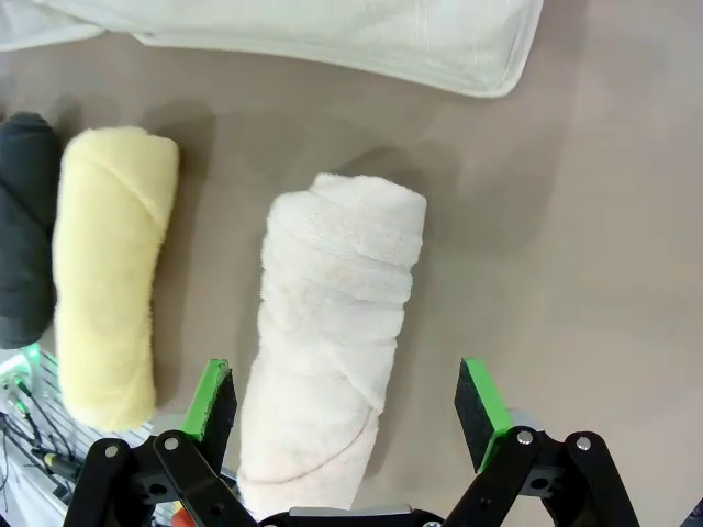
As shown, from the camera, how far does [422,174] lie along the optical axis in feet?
0.707

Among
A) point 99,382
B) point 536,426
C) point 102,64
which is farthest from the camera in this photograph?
point 102,64

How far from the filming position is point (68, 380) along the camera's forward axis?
0.720ft

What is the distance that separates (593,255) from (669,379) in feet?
0.355

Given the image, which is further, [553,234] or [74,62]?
[74,62]

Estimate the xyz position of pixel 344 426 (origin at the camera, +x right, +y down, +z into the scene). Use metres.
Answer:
(-0.004, 0.078, 0.191)

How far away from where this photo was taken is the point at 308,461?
19.1 cm

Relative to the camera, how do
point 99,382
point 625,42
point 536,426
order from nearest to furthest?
point 536,426, point 625,42, point 99,382

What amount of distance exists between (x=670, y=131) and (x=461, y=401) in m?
0.201

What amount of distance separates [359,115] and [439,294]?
113 mm

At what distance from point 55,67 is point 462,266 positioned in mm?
403

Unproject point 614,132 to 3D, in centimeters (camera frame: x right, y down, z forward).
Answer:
(14.9, -7.9, 18.3)

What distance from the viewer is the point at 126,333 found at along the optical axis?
233 mm

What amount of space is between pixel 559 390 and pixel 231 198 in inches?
9.50

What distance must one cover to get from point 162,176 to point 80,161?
2.10 inches

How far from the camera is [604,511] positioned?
66mm

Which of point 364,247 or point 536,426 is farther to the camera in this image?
point 364,247

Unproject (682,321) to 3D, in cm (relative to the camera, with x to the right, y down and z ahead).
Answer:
(20.9, 3.2, 18.9)

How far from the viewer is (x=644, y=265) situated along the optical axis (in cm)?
19.2

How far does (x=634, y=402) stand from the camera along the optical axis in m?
0.206

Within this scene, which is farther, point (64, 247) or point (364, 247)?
point (64, 247)

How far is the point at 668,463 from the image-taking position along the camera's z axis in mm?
205

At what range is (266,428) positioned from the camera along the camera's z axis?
19.1cm
